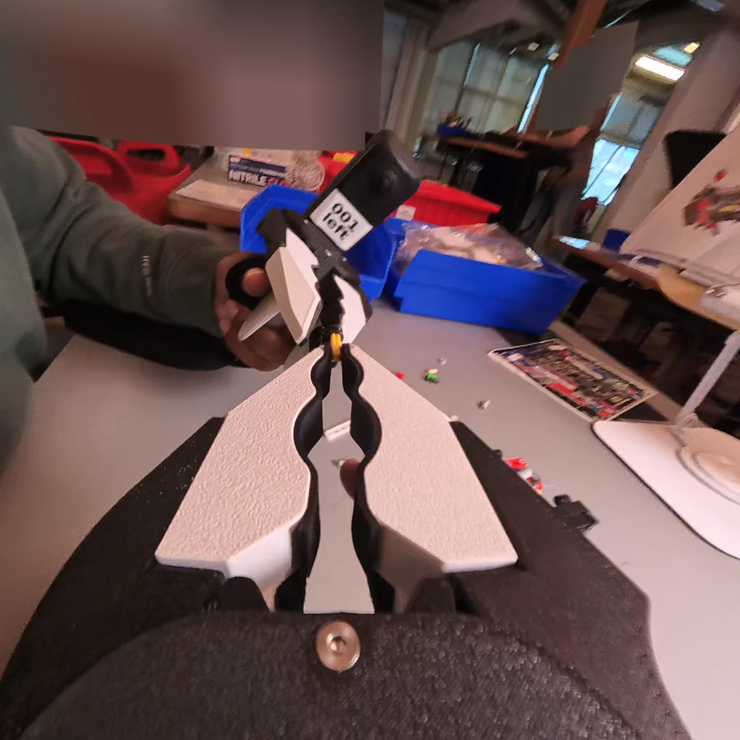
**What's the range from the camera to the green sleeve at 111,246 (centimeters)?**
Estimated at 33.8 centimeters.

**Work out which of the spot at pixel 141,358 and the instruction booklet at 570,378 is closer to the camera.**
It looks like the spot at pixel 141,358 is nearer.

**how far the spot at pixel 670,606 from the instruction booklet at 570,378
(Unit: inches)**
They're about 12.8 inches apart.

